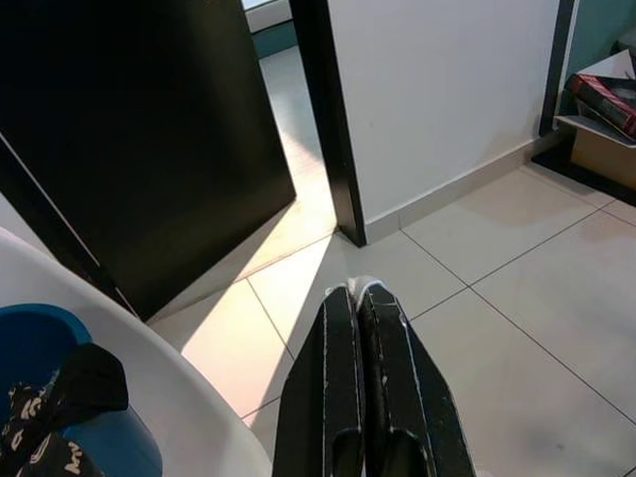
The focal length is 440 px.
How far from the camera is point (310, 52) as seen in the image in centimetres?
106.7

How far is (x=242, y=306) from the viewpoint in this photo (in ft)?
4.064

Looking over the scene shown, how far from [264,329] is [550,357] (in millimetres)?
699

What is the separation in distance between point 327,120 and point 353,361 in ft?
3.687

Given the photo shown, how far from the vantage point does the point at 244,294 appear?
127.4cm

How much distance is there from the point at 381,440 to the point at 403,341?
0.019 m

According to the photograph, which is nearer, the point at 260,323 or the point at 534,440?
the point at 534,440

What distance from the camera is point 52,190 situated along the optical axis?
0.990 m

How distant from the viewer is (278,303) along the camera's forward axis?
4.000 feet

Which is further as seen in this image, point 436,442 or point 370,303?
point 370,303

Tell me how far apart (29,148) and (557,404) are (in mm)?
1247

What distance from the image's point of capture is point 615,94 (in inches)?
48.53

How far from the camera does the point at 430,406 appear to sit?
70 mm

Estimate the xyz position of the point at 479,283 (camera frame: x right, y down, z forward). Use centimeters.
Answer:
(43.6, 12.2, 115.2)

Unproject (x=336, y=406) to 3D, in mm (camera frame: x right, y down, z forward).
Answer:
(3, 26, 67)

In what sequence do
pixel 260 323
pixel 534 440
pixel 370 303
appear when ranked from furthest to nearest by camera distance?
pixel 260 323
pixel 534 440
pixel 370 303

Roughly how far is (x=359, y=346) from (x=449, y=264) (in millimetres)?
1193

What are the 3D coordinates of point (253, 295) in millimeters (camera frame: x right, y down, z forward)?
(-190, 166, 1263)

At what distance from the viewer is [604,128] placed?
1.199 metres

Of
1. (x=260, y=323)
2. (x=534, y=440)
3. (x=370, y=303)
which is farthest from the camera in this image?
(x=260, y=323)

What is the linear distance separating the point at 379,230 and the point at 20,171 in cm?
91.8

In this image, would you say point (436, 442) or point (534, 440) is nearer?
point (436, 442)

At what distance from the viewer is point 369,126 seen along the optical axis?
114.9 cm
